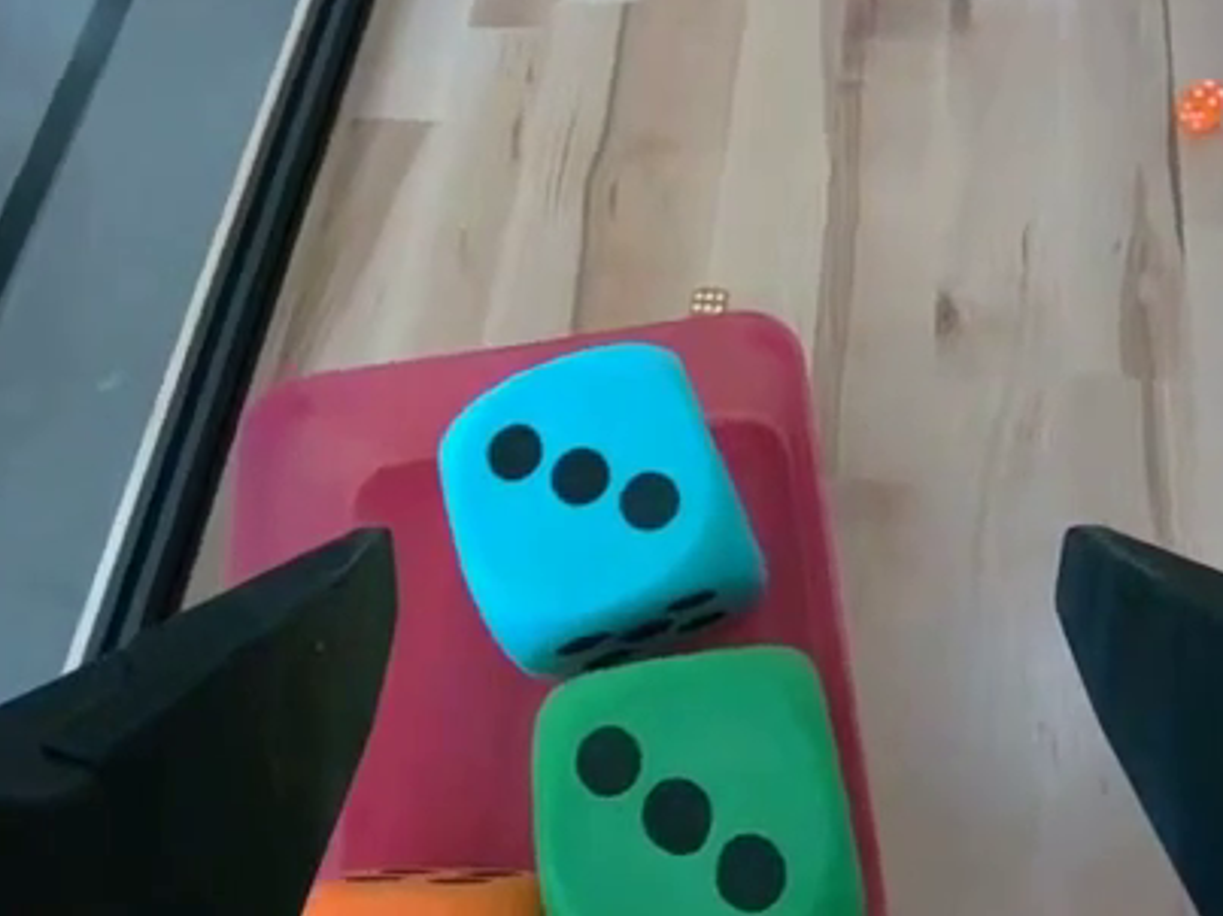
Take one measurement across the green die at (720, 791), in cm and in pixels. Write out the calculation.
Real size ≈ 7.7 cm
Opposite edges: (534, 804), (843, 784)
Size in the image = √((843 - 534)² + (804 - 784)²) = 310 px
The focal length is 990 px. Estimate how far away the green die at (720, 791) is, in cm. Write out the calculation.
Distance = focal length · real size / size in the image = 990 · 7.7 / 310 = 24.6 cm
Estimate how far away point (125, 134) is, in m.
1.68
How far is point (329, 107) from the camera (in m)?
0.46
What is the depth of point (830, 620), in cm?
31.2
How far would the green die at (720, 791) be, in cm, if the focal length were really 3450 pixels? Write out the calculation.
Distance = focal length · real size / size in the image = 3450 · 7.7 / 310 = 85.7 cm
